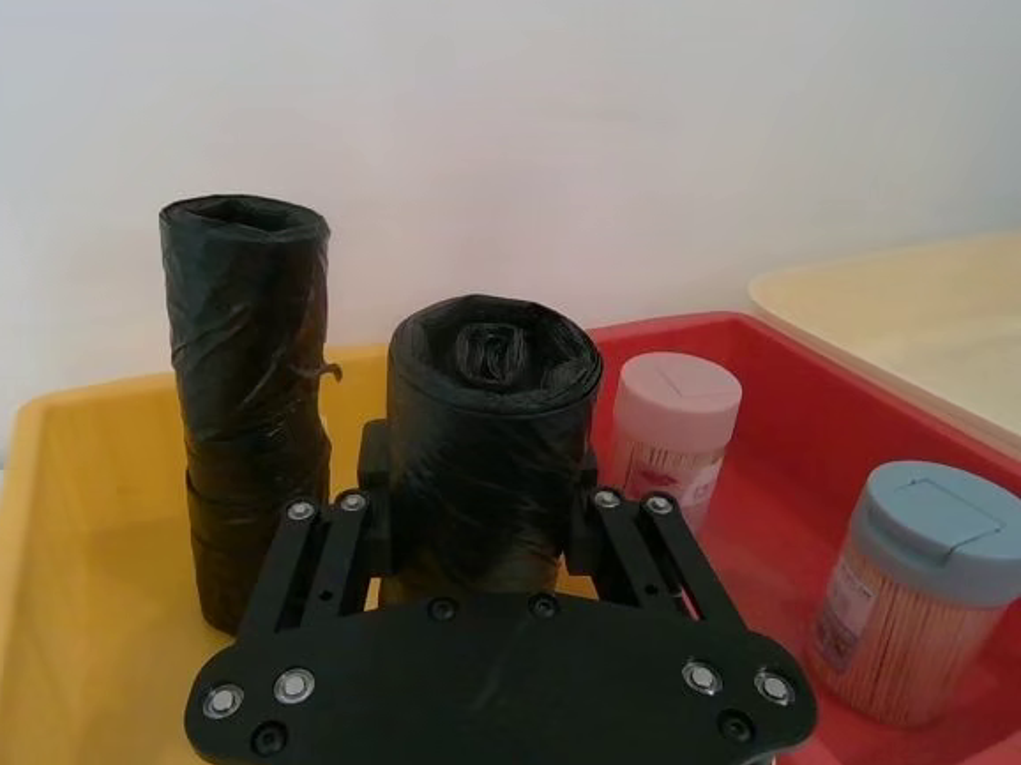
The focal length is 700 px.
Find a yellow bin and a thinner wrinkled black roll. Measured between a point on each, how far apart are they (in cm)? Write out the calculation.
Yellow bin: pixel (59, 546), depth ≈ 27.8 cm
Thinner wrinkled black roll: pixel (246, 421), depth ≈ 23.4 cm
Difference across the image ≈ 10.4 cm
Depth difference = 27.8 - 23.4 = 4.4 cm
Distance = sqrt(difference across the image^2 + depth difference^2) = sqrt(10.4^2 + 4.4^2) = 11.3 cm
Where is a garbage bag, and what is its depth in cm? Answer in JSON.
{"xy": [491, 428], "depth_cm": 13.8}
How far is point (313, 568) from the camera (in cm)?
14.7
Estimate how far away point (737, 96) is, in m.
0.449
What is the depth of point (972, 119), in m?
0.550
